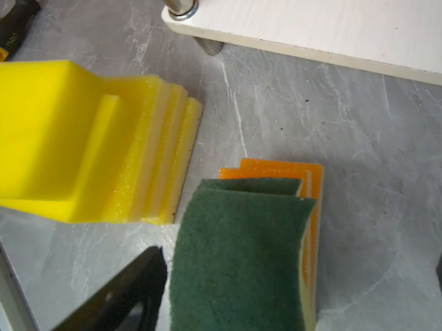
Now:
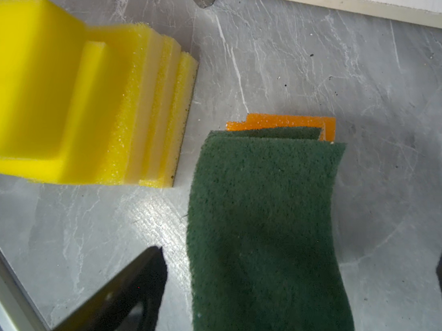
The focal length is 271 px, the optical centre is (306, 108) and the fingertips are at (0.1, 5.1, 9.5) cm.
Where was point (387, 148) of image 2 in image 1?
[375, 193]
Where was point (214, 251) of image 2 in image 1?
[192, 297]
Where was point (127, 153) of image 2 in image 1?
[131, 194]
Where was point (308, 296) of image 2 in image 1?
out of view
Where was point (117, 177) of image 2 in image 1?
[121, 216]
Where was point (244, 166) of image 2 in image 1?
[223, 217]
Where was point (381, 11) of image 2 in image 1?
[365, 66]
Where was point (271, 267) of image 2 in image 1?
[240, 315]
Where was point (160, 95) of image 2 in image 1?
[166, 138]
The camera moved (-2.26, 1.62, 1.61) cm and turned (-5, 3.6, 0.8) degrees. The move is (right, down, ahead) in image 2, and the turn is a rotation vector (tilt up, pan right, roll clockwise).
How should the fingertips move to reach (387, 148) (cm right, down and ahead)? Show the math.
In image 1: (375, 193)
Lens distortion: small
With the camera's turn undone = (375, 193) rotated by (5, -3.6, -0.8) degrees = (357, 166)
Shift in x = 357 - 387 = -30 px
Pixels from centre = 357 - 306 = 51 px
Depth = (focal length * move right - pixels from centre * move ahead) / shift = (271 * (-2.26) - 51 * 1.61) / (-30) = (-612.46 - 82.11) / (-30) = -694.57 / (-30) = 23.2 cm
Right of the camera ≈ 6.9 cm
Down from the camera ≈ 3.2 cm
Offset = (right, down, depth) - fingertips = (6.9, 3.2, 23.2) - (0.1, 5.1, 9.5) = (6.8, -1.9, 13.7) cm
Is that point where the fingertips would close? no
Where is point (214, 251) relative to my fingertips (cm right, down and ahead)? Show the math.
In image 1: (192, 297)
Lens distortion: small
With the camera's turn undone = (192, 297) rotated by (5, -3.6, -0.8) degrees = (181, 270)
Shift in x = 181 - 214 = -33 px
Pixels from centre = 181 - 306 = -125 px
Depth = (focal length * move right - pixels from centre * move ahead) / shift = (271 * (-2.26) - (-125) * 1.61) / (-33) = (-612.46 - (-201.25)) / (-33) = -411.21 / (-33) = 12.5 cm
Right of the camera ≈ -4.2 cm
Down from the camera ≈ 6.1 cm
Offset = (right, down, depth) - fingertips = (-4.2, 6.1, 12.5) - (0.1, 5.1, 9.5) = (-4.3, 1.0, 3.0) cm
Is that point where the fingertips would close? no
